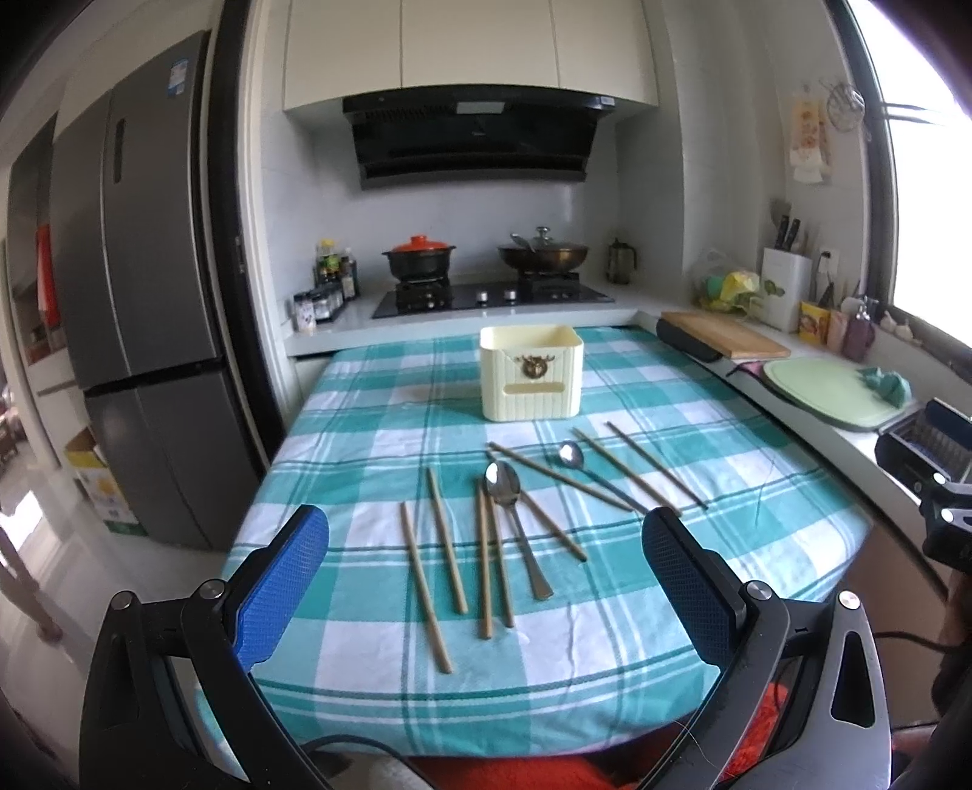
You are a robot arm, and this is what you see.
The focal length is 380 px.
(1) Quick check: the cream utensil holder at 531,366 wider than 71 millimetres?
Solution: Yes.
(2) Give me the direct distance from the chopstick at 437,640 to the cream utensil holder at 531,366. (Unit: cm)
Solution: Close to 40.2 centimetres.
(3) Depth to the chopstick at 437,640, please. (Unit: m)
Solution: 0.273 metres, roughly.
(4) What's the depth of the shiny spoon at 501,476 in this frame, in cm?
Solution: About 45.6 centimetres.
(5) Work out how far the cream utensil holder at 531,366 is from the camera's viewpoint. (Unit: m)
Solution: 0.560 metres.
